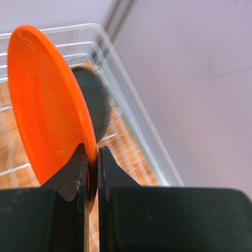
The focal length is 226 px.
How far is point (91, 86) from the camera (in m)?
0.365
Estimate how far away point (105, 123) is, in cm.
34.8
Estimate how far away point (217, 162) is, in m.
0.371
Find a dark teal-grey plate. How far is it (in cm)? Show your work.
Position in the image: (94, 99)
Edge pixels: (85, 65), (106, 129)
Apparent span = √((106 - 85)² + (129 - 65)²) = 67 px
True span ≈ 10.9 cm
Depth = focal length · true span / apparent span = 226 · 10.9 / 67 = 36.8 cm
